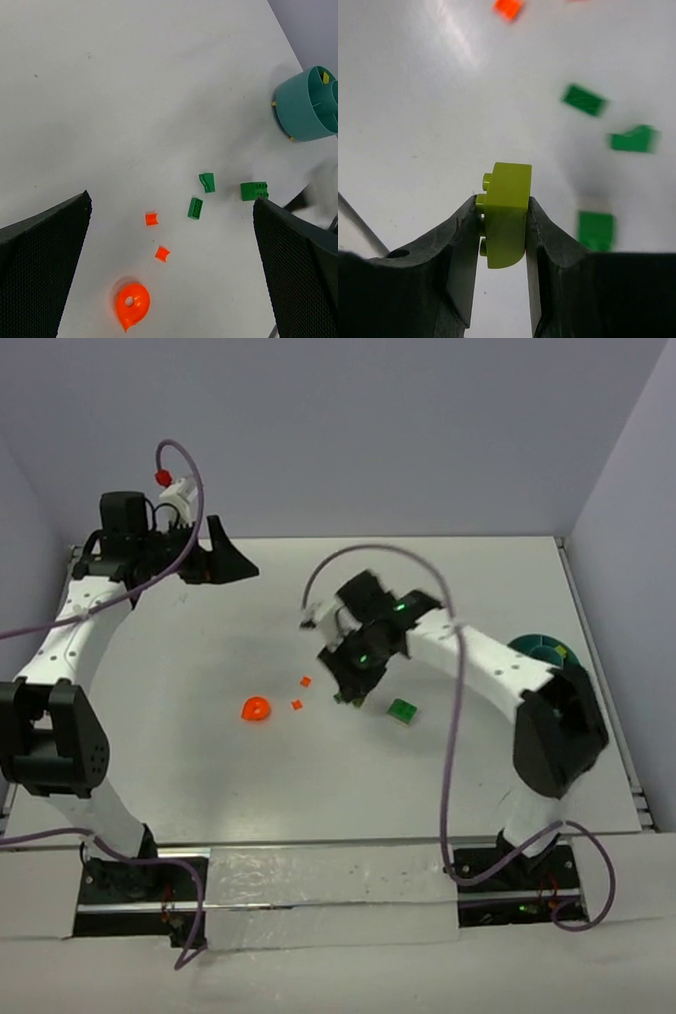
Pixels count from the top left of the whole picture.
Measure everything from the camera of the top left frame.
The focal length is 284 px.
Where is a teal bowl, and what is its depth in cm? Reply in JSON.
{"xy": [312, 103], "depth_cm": 57.7}
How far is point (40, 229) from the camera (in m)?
0.10
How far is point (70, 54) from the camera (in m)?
0.39
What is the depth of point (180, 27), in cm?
51.3
